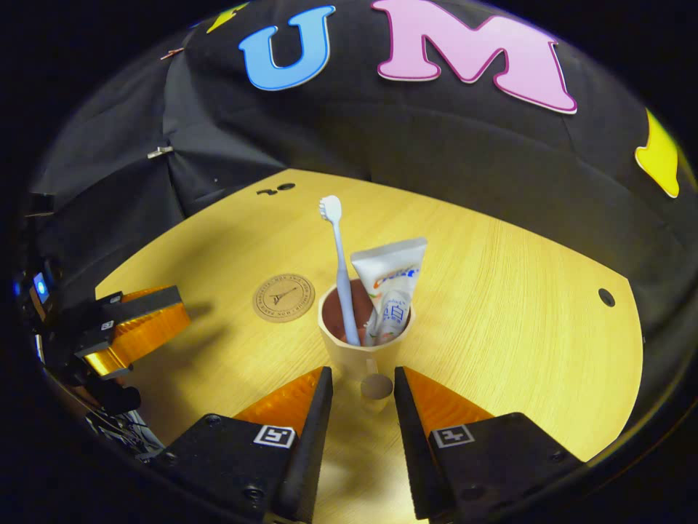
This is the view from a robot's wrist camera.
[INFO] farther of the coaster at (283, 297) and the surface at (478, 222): the surface at (478, 222)
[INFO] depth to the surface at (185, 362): 22 centimeters
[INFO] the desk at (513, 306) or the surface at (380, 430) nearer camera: the surface at (380, 430)
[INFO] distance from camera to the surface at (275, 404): 9 centimeters
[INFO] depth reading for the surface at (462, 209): 47 centimeters
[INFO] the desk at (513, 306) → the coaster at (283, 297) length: 32 centimeters
